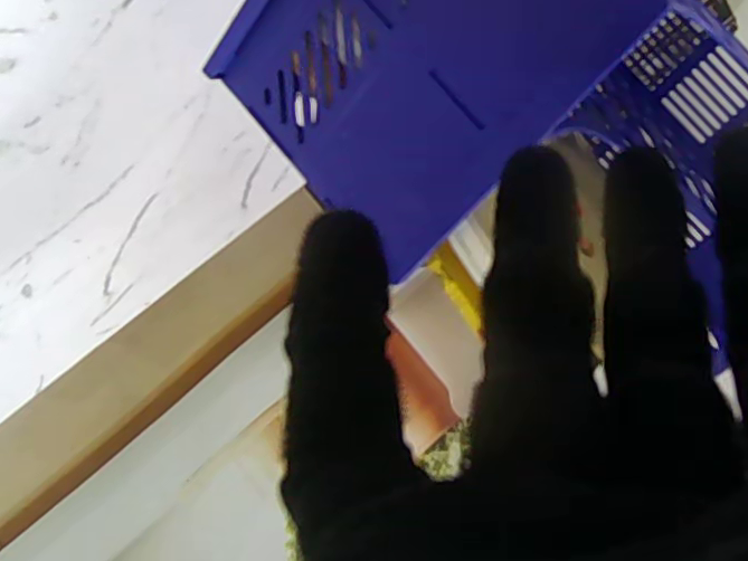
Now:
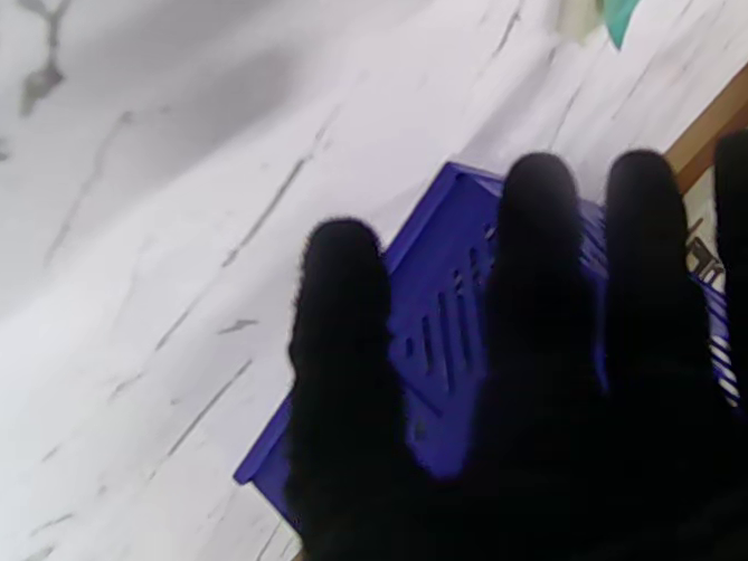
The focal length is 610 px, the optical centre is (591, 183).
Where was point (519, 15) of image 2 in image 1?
out of view
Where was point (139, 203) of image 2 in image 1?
out of view
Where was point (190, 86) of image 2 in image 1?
out of view
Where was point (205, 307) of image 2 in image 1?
out of view
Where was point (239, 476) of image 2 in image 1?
[207, 70]
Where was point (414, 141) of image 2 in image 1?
out of view
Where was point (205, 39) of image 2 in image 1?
out of view
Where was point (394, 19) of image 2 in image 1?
out of view
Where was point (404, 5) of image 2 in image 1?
out of view
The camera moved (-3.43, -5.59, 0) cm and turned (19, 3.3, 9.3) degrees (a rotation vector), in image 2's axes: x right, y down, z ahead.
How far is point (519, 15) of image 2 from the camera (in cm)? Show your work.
Match in image 1: out of view, so can't triangulate
Depth ~ 22.5 cm
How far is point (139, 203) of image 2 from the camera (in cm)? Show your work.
Match in image 1: out of view, so can't triangulate
Depth ~ 13.5 cm
